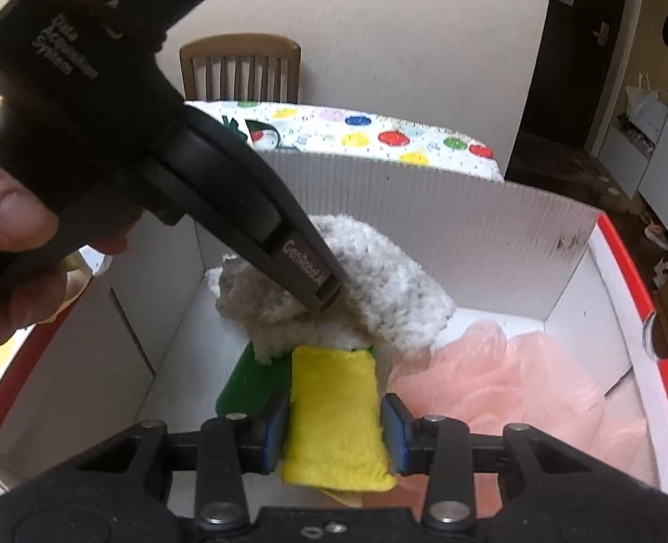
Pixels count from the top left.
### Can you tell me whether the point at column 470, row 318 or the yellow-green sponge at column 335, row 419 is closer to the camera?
yellow-green sponge at column 335, row 419

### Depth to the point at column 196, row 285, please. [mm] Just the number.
283

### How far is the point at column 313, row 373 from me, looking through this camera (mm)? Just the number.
184

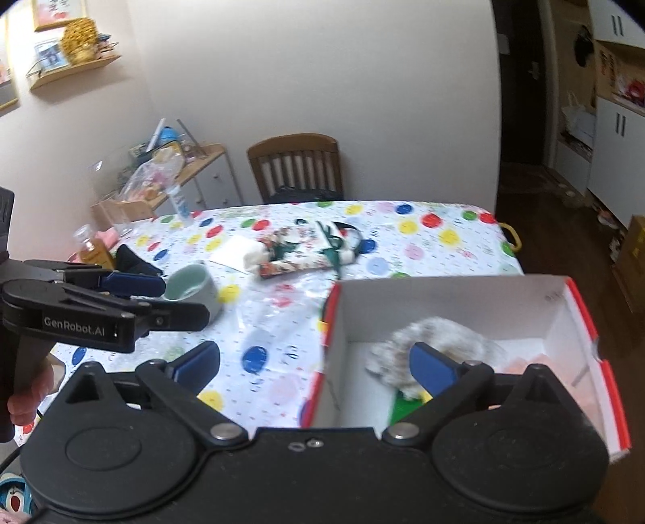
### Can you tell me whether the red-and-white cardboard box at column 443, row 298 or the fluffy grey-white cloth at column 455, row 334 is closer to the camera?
fluffy grey-white cloth

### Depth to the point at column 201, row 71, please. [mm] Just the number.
1094

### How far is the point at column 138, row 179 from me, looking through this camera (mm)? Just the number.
972

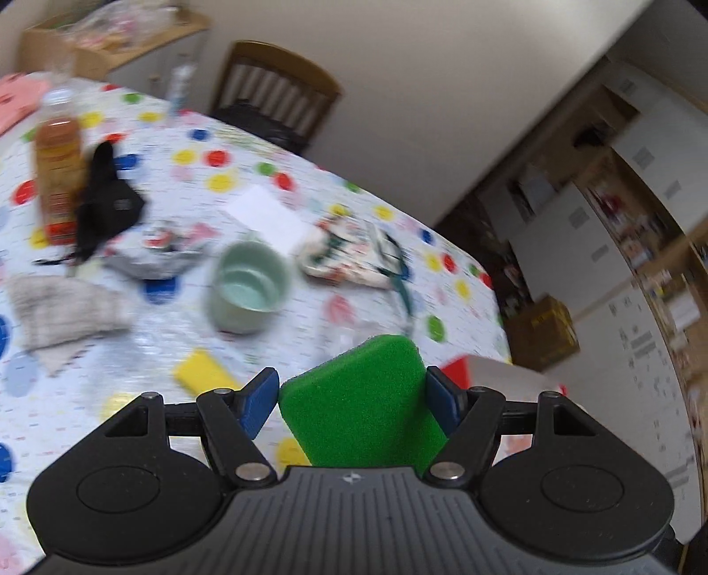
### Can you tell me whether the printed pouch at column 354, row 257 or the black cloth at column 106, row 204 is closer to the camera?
black cloth

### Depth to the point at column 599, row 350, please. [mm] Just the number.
1610

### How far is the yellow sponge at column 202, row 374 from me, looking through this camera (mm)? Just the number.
299

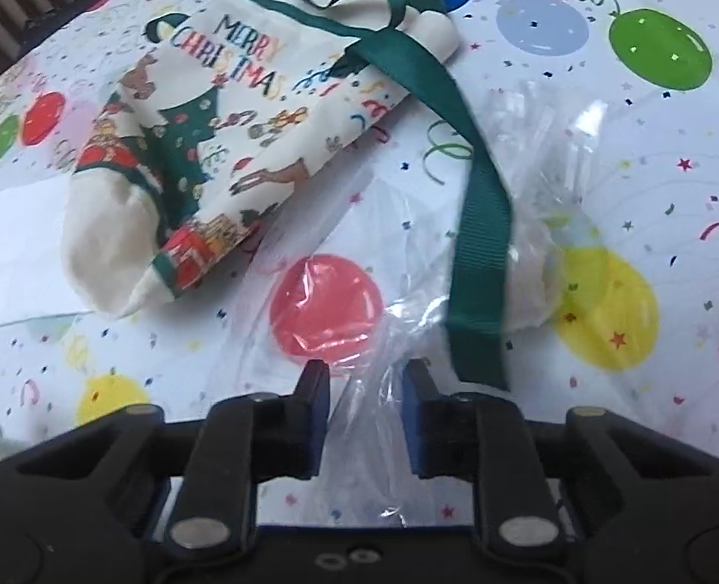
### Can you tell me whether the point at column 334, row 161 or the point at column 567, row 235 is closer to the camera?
point at column 567, row 235

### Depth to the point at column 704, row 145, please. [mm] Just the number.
185

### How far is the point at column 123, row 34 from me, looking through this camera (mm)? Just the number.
326

